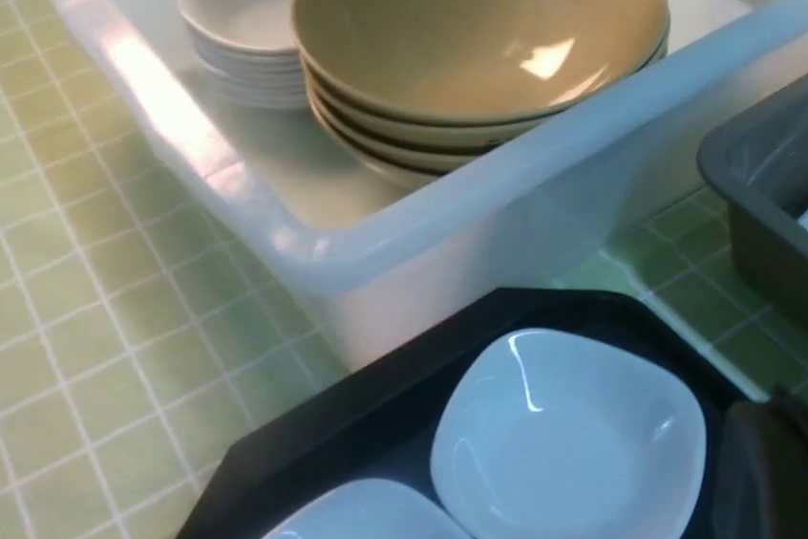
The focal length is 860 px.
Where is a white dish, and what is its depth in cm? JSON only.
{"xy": [235, 2], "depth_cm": 65.0}
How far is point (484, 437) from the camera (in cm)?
45.2
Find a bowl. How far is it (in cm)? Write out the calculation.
Location: (566, 463)
Edge pixels: (443, 412), (695, 501)
Apparent span = √((695 - 443)² + (501 - 412)²) = 267 px
Physical span ≈ 13.2 cm
Depth = focal length × physical span / apparent span = 860 × 13.2 / 267 = 42.5 cm
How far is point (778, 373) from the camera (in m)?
0.48
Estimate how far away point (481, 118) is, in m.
0.44
